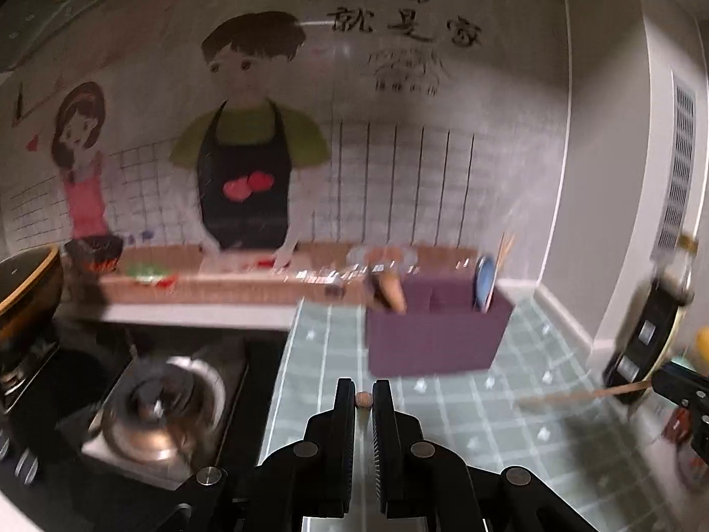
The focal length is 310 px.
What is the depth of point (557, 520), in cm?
4.1
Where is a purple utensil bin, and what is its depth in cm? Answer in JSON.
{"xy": [442, 334], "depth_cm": 37.0}
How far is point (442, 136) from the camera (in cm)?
41.6
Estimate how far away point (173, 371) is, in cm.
33.4
